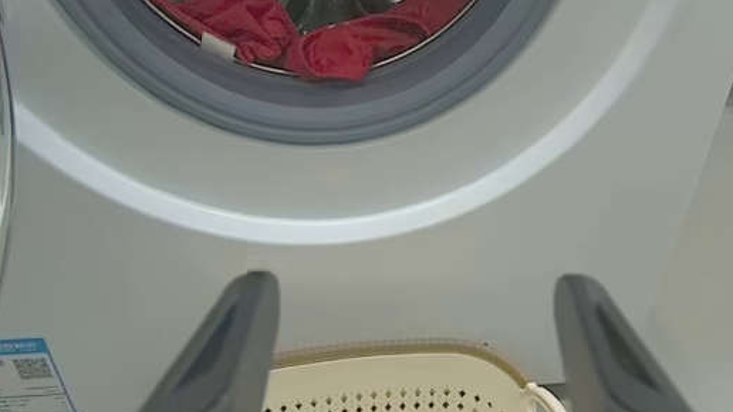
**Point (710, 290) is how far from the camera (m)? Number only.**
0.812

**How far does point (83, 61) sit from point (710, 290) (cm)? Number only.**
72.9

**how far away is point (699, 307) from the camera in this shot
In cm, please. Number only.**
78.7

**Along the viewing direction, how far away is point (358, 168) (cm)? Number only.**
50.0

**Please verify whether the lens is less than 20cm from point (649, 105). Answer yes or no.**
no

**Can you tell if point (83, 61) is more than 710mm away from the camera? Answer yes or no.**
no

